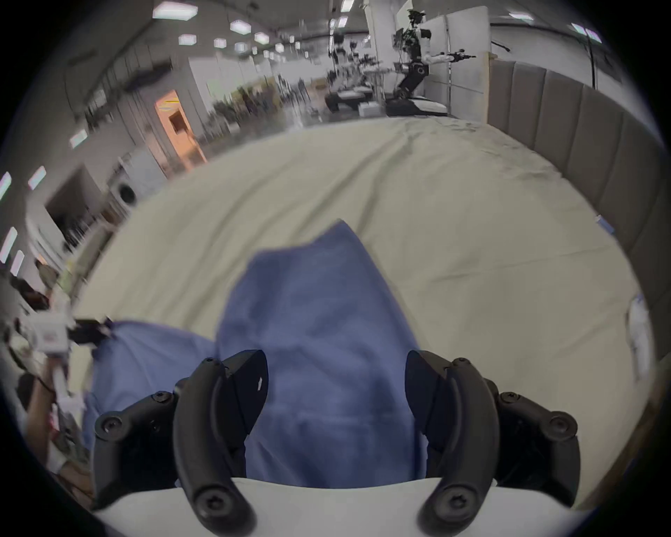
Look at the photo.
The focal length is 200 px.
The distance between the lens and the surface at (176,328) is 20cm.
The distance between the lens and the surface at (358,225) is 25cm.
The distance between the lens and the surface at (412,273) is 20cm.
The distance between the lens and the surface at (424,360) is 9cm.
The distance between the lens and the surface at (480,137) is 44cm.
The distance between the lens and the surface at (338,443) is 12cm.
